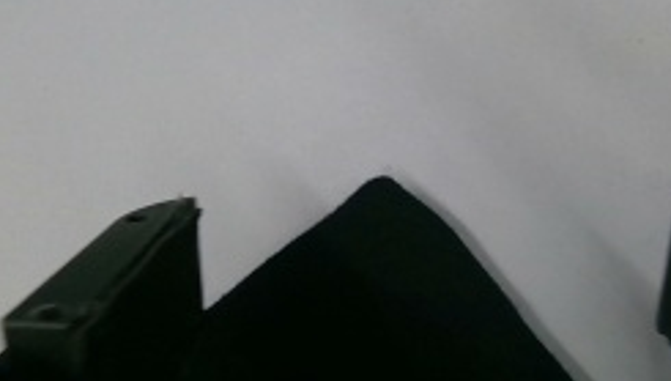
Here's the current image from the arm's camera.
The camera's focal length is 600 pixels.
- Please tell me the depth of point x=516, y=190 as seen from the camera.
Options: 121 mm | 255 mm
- 121 mm
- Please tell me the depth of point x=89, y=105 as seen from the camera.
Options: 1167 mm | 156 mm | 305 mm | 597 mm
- 156 mm
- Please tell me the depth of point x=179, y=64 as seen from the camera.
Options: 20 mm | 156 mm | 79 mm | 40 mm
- 156 mm
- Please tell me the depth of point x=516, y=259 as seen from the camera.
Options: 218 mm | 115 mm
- 115 mm
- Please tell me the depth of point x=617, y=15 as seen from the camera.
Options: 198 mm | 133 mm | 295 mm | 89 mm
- 133 mm
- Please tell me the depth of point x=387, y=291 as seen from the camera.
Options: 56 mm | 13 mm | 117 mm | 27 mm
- 117 mm
